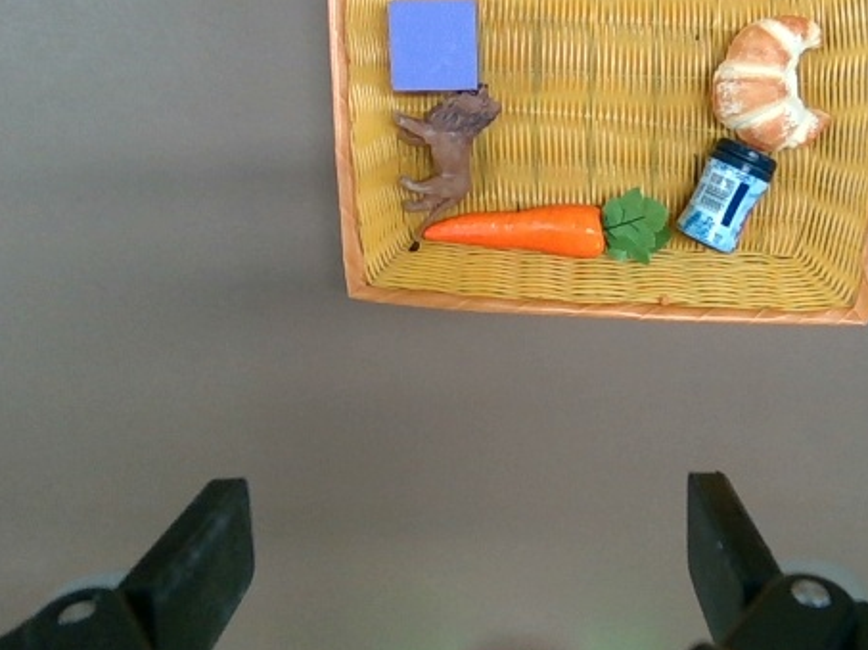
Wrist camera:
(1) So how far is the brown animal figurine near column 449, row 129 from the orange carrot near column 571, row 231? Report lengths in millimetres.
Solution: around 120 millimeters
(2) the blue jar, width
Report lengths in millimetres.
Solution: around 42 millimeters
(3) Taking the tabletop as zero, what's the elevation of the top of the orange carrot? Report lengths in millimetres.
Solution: around 37 millimeters
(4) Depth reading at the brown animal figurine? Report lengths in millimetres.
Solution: around 556 millimeters
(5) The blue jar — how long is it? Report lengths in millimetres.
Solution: around 78 millimeters
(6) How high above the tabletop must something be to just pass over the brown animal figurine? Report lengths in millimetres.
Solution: around 34 millimeters
